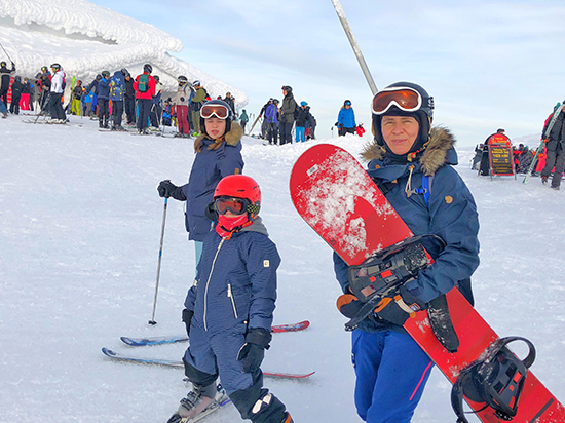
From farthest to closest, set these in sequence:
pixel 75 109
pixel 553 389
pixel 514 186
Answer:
pixel 75 109, pixel 514 186, pixel 553 389

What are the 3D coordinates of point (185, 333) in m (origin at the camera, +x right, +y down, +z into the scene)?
(-0.87, 1.09, 4.54)

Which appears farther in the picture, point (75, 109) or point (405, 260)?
point (75, 109)

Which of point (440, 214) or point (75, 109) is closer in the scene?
point (440, 214)

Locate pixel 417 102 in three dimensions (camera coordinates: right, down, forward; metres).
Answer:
(0.58, -0.47, 2.21)

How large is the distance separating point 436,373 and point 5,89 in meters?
16.4

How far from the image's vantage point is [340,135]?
57.9 ft

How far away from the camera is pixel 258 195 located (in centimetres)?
273

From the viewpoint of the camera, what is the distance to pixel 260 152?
1472cm

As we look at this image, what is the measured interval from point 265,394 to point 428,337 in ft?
3.02

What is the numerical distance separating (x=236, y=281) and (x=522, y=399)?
145 centimetres

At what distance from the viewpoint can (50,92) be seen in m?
15.6

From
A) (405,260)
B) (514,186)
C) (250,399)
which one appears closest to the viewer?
(405,260)

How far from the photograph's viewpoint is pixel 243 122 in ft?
91.9

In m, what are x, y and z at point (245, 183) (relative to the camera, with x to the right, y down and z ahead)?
(-0.20, -0.15, 2.73)

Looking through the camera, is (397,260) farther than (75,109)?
No

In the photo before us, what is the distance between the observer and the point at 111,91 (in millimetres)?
15726

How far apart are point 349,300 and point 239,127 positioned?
2.44m

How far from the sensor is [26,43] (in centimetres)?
3161

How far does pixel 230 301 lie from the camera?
2.61 m

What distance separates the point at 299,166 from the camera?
2.58 metres

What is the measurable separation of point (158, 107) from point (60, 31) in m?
21.9

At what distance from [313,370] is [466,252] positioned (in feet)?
7.59
